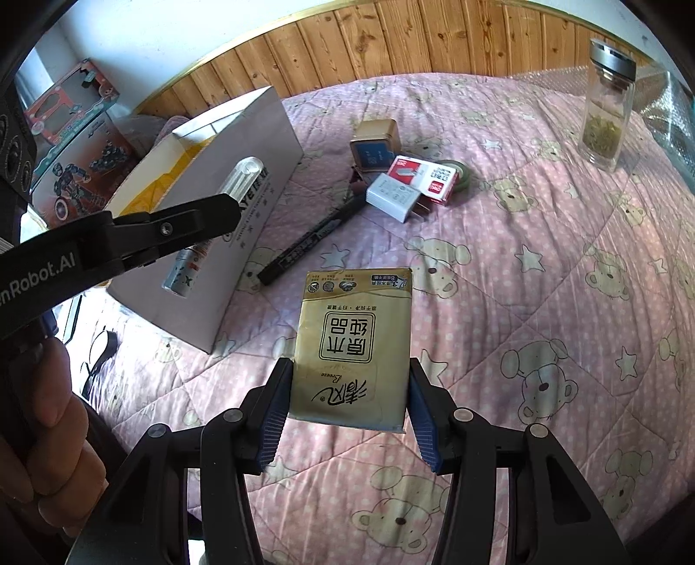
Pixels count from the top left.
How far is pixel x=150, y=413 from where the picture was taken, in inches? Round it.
8 inches

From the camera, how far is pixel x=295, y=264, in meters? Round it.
0.25 meters

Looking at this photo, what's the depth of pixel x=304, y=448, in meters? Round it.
0.16 meters

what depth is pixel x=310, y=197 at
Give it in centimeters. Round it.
29 centimeters

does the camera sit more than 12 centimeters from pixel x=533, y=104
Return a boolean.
true

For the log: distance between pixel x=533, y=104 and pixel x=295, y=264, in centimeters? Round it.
50 centimeters

